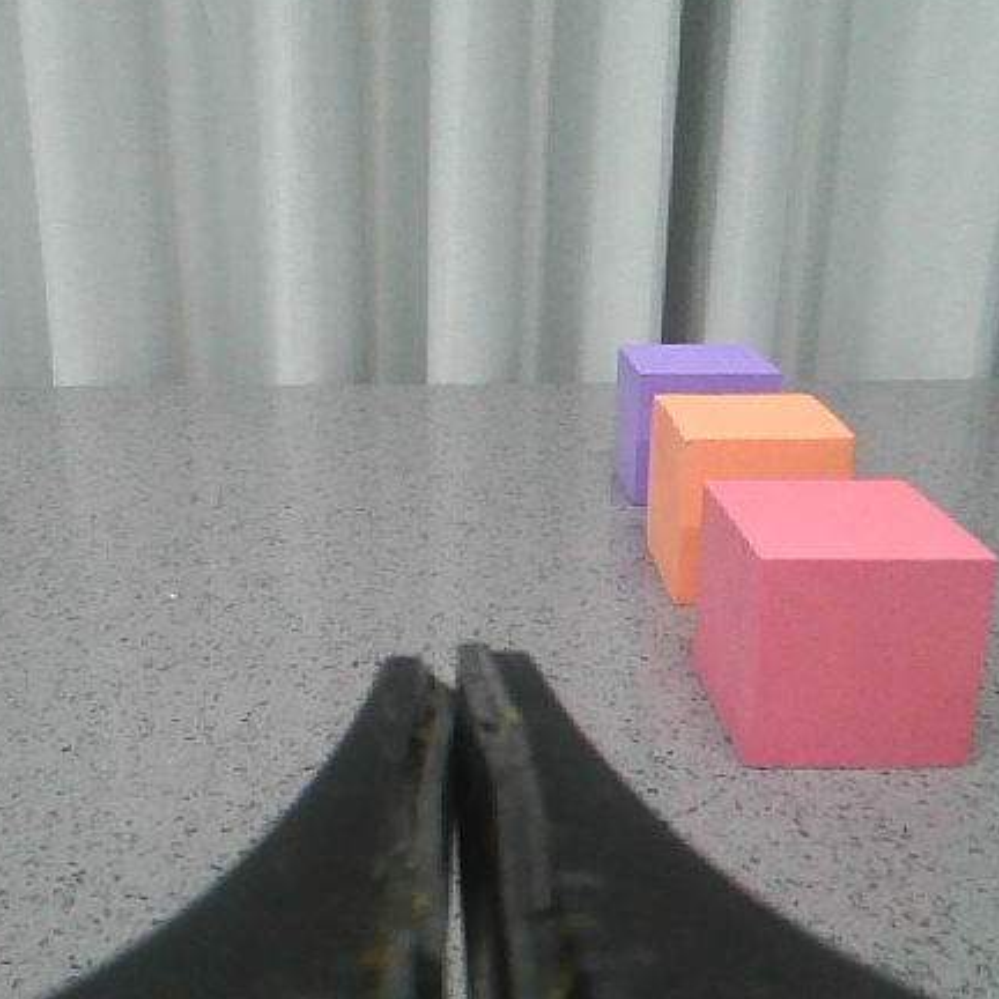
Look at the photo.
1. Exchanging the purple block located at column 650, row 371 with the pinkish-red block located at column 847, row 597, does the purple block located at column 650, row 371 travel toward the image's right or left side?
right
2. Which direction, left or right, would the pinkish-red block located at column 847, row 597 need to go to end up on the other side of the purple block located at column 650, row 371 as seen by the camera?
left
3. To drag a selection box from the center of the orange block located at column 780, row 435 to the center of the pinkish-red block located at column 847, row 597 in top-origin pixel coordinates, would the y displacement be positive or negative?
positive
